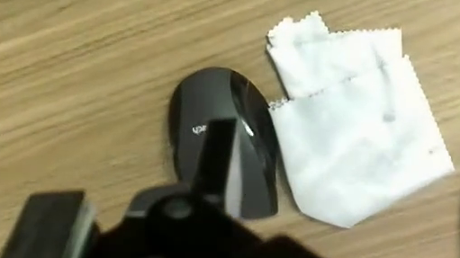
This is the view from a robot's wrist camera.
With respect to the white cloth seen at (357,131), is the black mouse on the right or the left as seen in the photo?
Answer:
left
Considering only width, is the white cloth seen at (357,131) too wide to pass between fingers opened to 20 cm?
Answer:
nope
